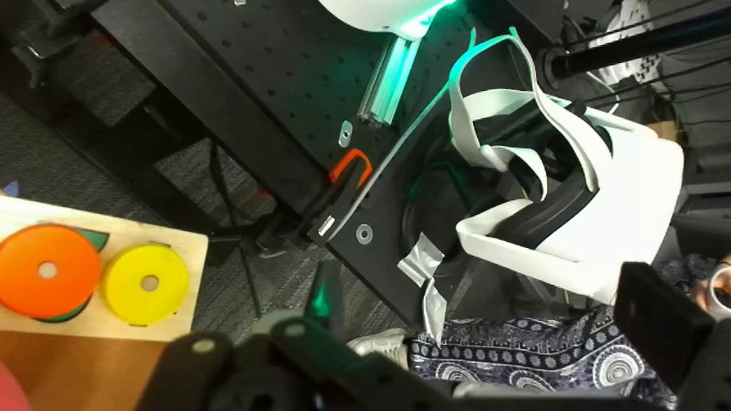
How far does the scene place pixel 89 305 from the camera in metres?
0.233

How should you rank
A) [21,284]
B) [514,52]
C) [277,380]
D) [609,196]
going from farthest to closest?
[514,52]
[609,196]
[21,284]
[277,380]

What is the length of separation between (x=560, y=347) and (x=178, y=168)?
0.965m

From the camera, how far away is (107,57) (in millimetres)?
1064

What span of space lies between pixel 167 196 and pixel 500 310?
115.9 cm

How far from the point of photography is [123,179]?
106.3 centimetres

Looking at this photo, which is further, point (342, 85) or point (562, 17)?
point (562, 17)

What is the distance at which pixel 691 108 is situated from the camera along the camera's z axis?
251.6cm

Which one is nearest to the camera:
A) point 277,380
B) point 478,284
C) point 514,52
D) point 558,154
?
point 277,380

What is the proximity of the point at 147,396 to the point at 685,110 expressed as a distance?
3003 mm

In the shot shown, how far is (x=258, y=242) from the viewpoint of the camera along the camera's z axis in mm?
485

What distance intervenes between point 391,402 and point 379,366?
0.010 metres

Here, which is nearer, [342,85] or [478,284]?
[342,85]

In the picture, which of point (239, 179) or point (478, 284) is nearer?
point (239, 179)

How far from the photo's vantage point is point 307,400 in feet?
0.370

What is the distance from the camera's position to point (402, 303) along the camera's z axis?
52.4 cm

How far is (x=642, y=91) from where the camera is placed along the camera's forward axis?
2.372m

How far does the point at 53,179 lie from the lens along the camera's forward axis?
1.002m

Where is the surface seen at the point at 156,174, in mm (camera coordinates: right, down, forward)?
(-438, -66, 1099)

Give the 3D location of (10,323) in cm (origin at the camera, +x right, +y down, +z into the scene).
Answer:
(-14.6, 4.9, 21.7)

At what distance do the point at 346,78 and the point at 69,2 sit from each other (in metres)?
0.226

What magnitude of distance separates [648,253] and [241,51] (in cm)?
37.7

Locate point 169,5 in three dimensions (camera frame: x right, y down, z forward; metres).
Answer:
(-0.150, -0.153, 0.401)
